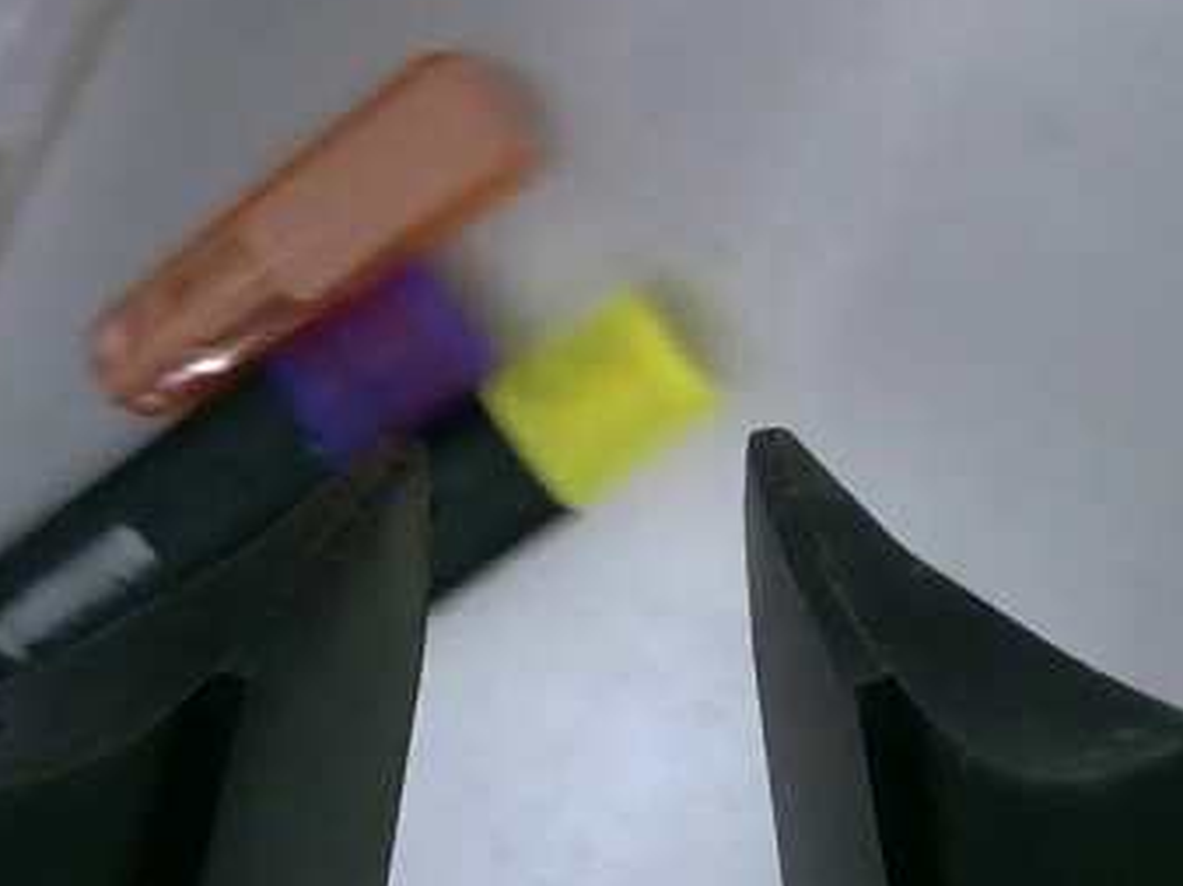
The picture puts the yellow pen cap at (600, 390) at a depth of 24 centimeters.
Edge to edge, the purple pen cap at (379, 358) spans 3 centimeters.
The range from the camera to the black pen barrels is 23 centimeters.
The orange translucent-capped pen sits 23 centimeters from the camera.
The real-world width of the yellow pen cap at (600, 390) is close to 3 centimeters.
